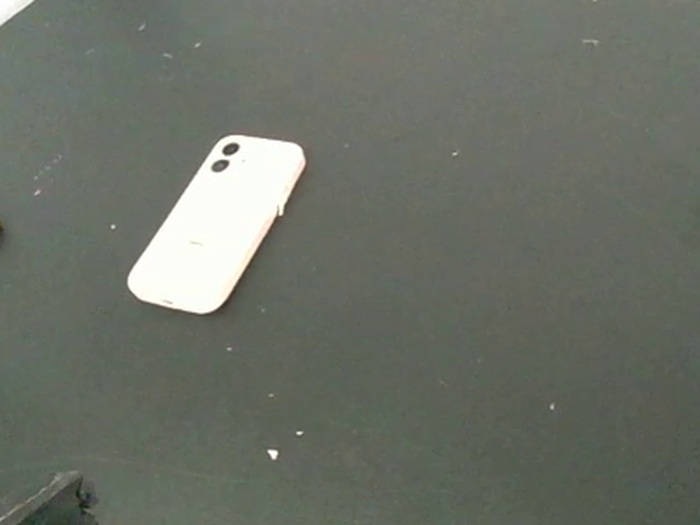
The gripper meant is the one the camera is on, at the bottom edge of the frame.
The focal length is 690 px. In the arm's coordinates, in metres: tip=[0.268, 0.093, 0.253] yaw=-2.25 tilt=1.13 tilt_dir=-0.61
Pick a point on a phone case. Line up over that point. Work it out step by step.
Phone case: at (190, 269)
Going straight down, the gripper lands: below the image
Error right in the image: about -0.189 m
Error up in the image: about 0.252 m
Image right, in the arm's axes = (cos(yaw), sin(yaw)) = (cos(-2.25), sin(-2.25)) = (-0.628, -0.778)
Image up, in the arm's axes = (-sin(yaw), cos(yaw)) = (0.778, -0.628)
Move = error right * image right + error up * image up = -0.189 * (-0.628, -0.778) + 0.252 * (0.778, -0.628) = (0.315, -0.011) m
New position = tip + move = (0.268, 0.093) + (0.315, -0.011) = (0.583, 0.082) m
Length of the move = sqrt(0.315^2 + (-0.011)^2) = 0.315 m
Lined up before moving (within 0.02 m)? 0.315 >= 0.02, so no
